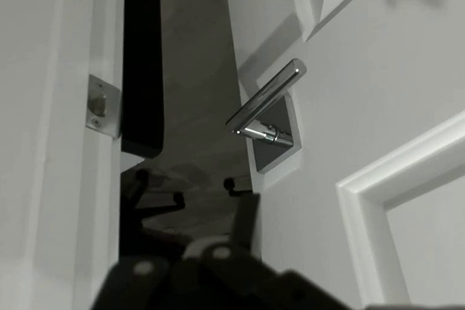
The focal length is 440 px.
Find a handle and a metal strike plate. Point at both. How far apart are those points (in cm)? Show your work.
Handle: pixel (269, 98), depth ~ 43.0 cm
Metal strike plate: pixel (103, 107), depth ~ 40.4 cm
Difference in the image plane ~ 15.2 cm
Depth difference = 43.0 - 40.4 = 2.6 cm
Distance = sqrt(difference in the image plane**2 + depth difference**2) = sqrt(15.2**2 + 2.6**2) = 15.4 cm
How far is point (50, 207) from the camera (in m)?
0.316
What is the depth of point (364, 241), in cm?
36.6
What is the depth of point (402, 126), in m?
0.378
